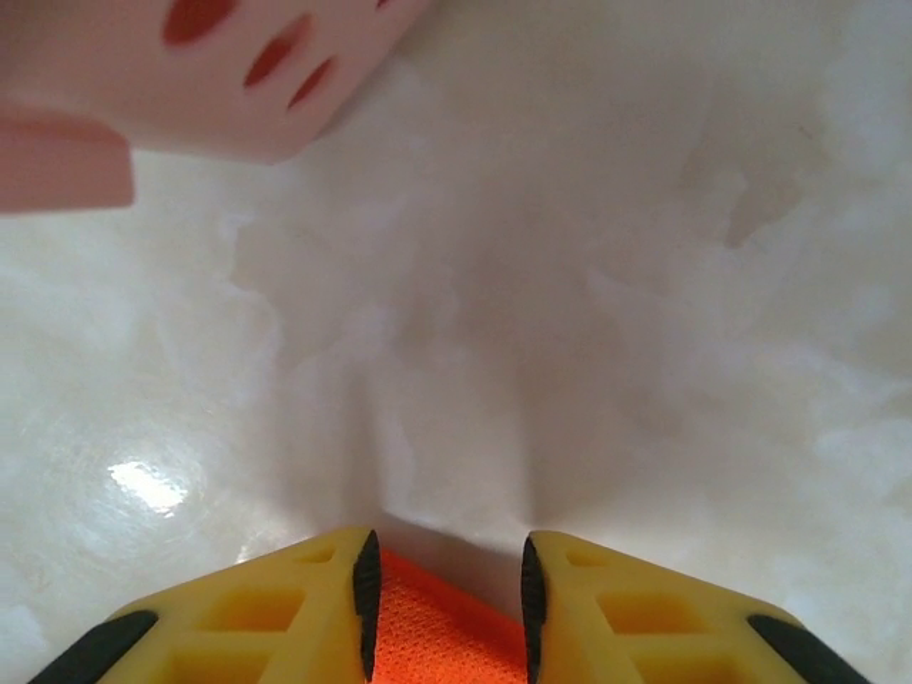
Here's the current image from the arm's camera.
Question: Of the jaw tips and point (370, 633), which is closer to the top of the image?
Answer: The jaw tips

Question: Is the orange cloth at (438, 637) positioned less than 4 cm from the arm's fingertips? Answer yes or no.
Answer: Yes

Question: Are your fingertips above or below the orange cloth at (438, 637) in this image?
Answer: Above

